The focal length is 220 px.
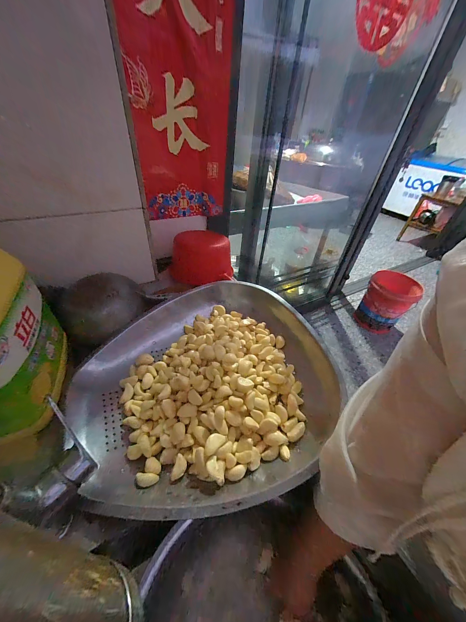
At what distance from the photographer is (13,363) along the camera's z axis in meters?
0.268

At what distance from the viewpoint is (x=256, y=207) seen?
4.333ft

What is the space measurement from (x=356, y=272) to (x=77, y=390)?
2.426 m

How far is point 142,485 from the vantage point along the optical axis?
29.2 cm

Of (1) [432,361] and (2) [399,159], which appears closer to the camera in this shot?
(1) [432,361]

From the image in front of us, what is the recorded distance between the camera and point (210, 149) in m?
0.636

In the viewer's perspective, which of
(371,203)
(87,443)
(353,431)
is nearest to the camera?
(353,431)

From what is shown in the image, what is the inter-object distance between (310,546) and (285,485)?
0.665 ft

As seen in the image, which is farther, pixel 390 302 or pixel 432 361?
pixel 390 302

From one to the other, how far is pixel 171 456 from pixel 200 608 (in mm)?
225

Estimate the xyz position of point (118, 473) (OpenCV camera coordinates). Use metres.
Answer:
(-0.157, 0.222, 0.304)

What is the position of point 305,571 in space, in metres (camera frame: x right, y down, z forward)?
(0.111, 0.397, 0.340)

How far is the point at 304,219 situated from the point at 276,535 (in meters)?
1.552

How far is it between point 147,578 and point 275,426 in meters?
0.253

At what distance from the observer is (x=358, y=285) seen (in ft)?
6.641

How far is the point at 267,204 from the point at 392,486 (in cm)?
127.1

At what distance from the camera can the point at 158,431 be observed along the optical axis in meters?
0.346

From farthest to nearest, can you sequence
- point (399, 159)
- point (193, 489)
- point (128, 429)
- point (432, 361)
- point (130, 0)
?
point (399, 159) → point (130, 0) → point (128, 429) → point (193, 489) → point (432, 361)

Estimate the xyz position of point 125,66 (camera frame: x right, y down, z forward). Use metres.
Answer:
(-0.218, -0.494, 0.452)

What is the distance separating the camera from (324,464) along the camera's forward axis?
263 millimetres

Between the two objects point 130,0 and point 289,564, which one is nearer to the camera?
point 289,564

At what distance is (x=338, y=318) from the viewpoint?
1.683 metres

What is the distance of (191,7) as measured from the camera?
45.7cm
